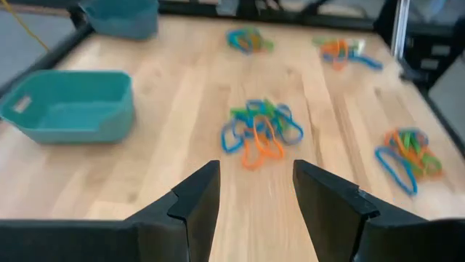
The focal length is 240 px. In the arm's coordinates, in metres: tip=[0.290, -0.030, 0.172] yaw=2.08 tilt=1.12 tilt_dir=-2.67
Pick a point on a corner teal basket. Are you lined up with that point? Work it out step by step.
Corner teal basket: at (67, 106)
Spot straight below the gripper: below the image
Error right in the image: about -0.273 m
Error up in the image: about 0.233 m
Image right, in the arm's axes = (cos(yaw), sin(yaw)) = (cos(2.08), sin(2.08)) = (-0.487, 0.873)
Image up, in the arm's axes = (-sin(yaw), cos(yaw)) = (-0.873, -0.487)
Move = error right * image right + error up * image up = -0.273 * (-0.487, 0.873) + 0.233 * (-0.873, -0.487) = (-0.070, -0.352) m
New position = tip + move = (0.290, -0.030) + (-0.070, -0.352) = (0.220, -0.382) m
Length of the move = sqrt((-0.070)^2 + (-0.352)^2) = 0.359 m
Lined up (within 0.02 m)? 0.359 >= 0.02, so no
